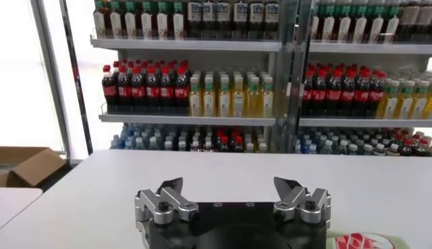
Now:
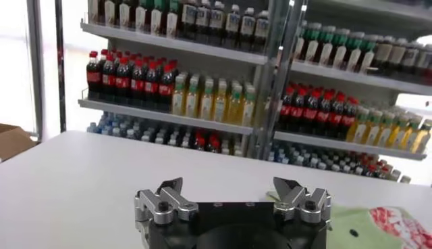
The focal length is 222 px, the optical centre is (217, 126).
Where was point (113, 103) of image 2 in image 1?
[132, 114]
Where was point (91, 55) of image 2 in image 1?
[104, 69]
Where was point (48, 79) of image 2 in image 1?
[67, 98]
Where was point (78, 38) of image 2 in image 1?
[90, 55]
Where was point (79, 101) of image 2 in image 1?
[99, 116]
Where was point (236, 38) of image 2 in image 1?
[246, 28]
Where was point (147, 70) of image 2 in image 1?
[160, 76]
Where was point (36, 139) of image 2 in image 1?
[65, 156]
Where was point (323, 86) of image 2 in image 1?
[344, 63]
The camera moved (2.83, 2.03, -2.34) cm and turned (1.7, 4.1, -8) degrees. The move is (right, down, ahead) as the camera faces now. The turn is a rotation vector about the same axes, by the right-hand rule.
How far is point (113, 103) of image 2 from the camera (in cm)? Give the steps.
In image 1: (132, 114)
Lens distortion: small
Without the rotation = (132, 114) rotated by (-1.7, -4.1, 8) degrees = (116, 107)
Disparity in y = 107 - 103 = 4 px, too small to triangulate
Depth by eye ≈ 111.5 cm
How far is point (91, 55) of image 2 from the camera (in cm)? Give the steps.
In image 1: (104, 69)
Lens distortion: small
Without the rotation = (104, 69) rotated by (-1.7, -4.1, 8) degrees = (93, 57)
Disparity in x = 93 - 91 = 2 px, too small to triangulate
Depth by eye ≈ 107.7 cm
